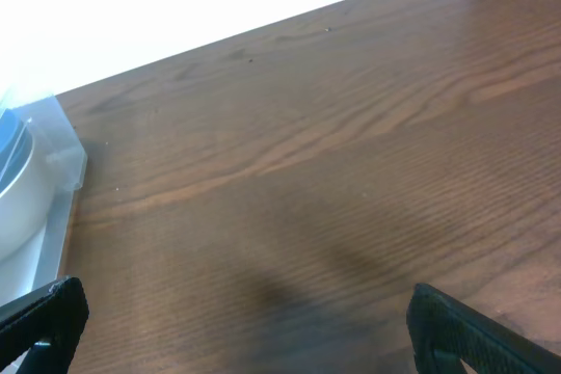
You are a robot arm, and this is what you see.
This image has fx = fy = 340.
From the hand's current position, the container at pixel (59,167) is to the left.
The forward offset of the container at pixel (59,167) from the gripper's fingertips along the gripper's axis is 10.4 inches.
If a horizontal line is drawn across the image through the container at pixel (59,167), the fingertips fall below it.
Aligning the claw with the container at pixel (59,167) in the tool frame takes 7.9 inches left and 2.4 inches down.
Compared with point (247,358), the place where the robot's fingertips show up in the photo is higher.
